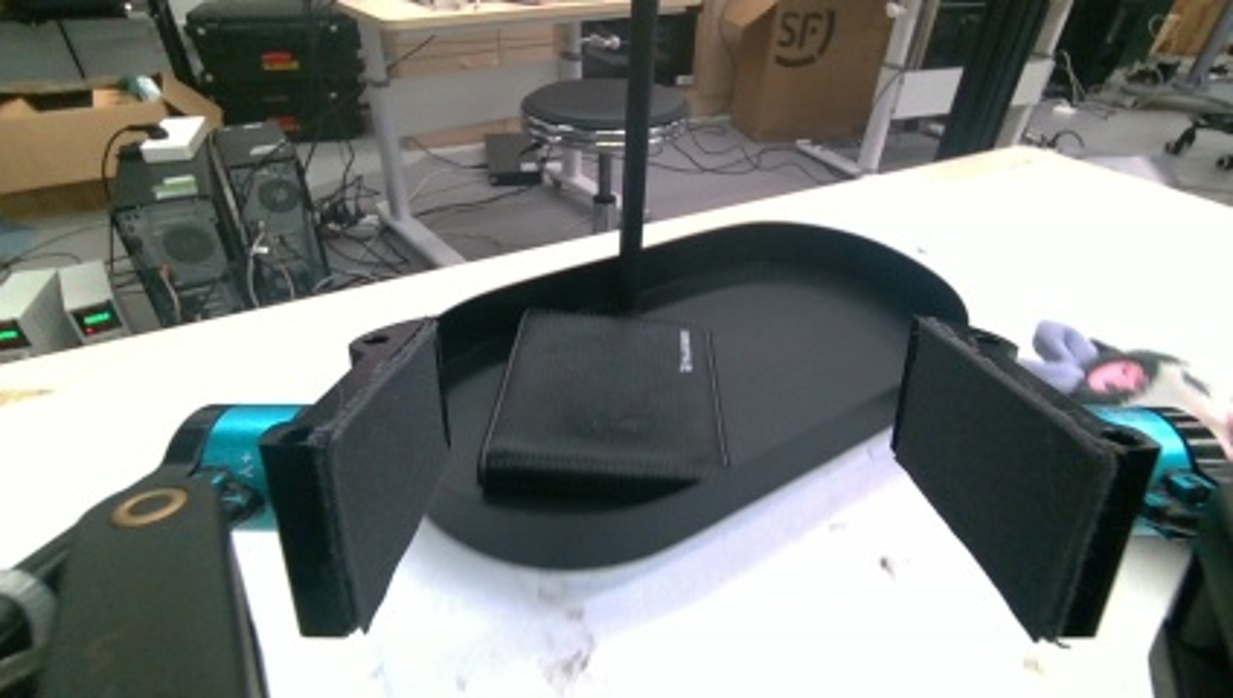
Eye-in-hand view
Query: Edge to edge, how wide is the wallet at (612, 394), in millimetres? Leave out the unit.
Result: 95
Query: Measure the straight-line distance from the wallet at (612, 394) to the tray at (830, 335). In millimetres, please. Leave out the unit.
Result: 142
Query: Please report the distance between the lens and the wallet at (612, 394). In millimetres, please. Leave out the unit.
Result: 278
